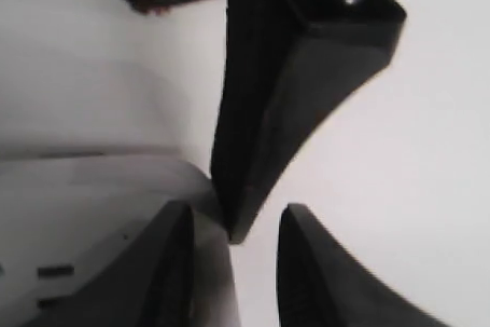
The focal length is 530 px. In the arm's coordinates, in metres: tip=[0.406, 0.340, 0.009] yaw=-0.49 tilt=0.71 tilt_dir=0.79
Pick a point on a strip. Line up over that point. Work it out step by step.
Strip: at (55, 271)
Spot straight below the gripper: (235, 272)
Error right in the image: about -0.038 m
Error up in the image: about 0.000 m
Image right, in the arm's axes = (cos(yaw), sin(yaw)) = (cos(-0.49), sin(-0.49)) = (0.882, -0.471)
Image up, in the arm's axes = (-sin(yaw), cos(yaw)) = (0.471, 0.882)
Move = error right * image right + error up * image up = -0.038 * (0.882, -0.471) + 0.000 * (0.471, 0.882) = (-0.034, 0.018) m
Target = tip + move = (0.406, 0.340) + (-0.034, 0.018) = (0.372, 0.358) m
Length of the move = sqrt((-0.034)^2 + 0.018^2) = 0.038 m
Lined up already (within 0.02 m)? 0.038 >= 0.02, so no
